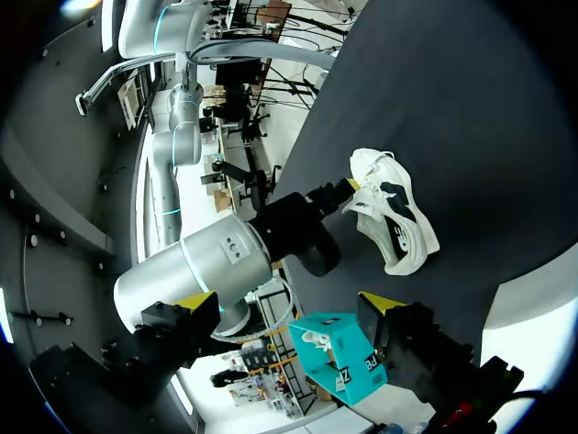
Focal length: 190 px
Is the spot at (x=313, y=341) less than 50 inches out from the lens?
Yes.

Find the distance between the spot at (x=249, y=171) and the camera. Answer in inches.
About 163 inches.

What's the camera's distance to the spot at (x=154, y=171)? Answer in inches.
About 19 inches.

Please determine how far apart the spot at (x=412, y=230) and the spot at (x=313, y=341) are. Answer in inches.
About 25 inches.

What distance separates the spot at (x=154, y=171) from the spot at (x=327, y=221)? Answer in inches.
About 23 inches.

